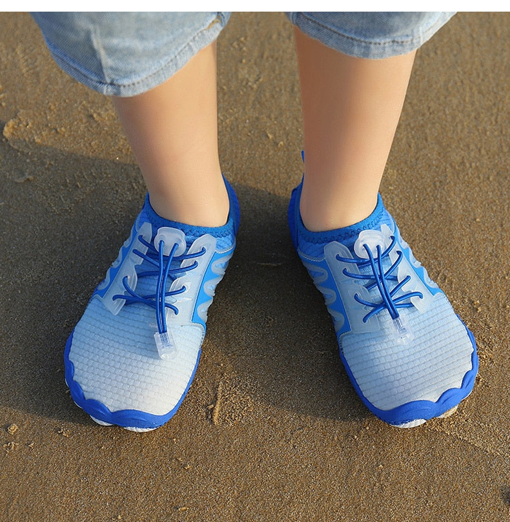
<question>Measured side to side, is the blue and white sneaker at (149, 320) larger than 3cm? Yes or no?</question>
<answer>Yes</answer>
<question>whats closer to the camera the denim shorts at (184, 35) or the blue and white sneaker at (149, 320)</question>
<answer>The denim shorts</answer>
<question>Length of the straight line joining the denim shorts at (184, 35) and the blue and white sneaker at (149, 320)?</question>
<answer>Around 20.4cm</answer>
